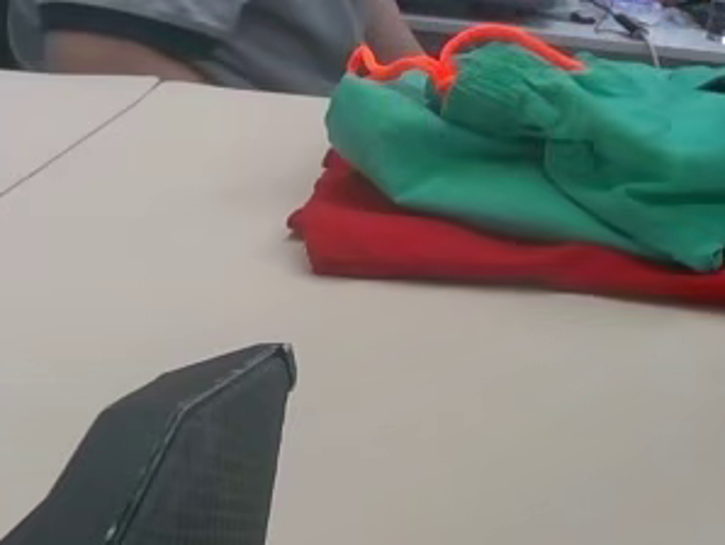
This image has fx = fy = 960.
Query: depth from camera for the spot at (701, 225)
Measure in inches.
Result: 15.7in.
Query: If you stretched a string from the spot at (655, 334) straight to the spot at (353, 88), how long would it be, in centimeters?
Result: 17.7cm.
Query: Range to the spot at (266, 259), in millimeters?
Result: 438mm.
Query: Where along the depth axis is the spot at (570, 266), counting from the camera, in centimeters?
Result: 40.2cm.
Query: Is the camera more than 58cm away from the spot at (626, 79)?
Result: No.
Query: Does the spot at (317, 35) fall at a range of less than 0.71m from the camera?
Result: No.
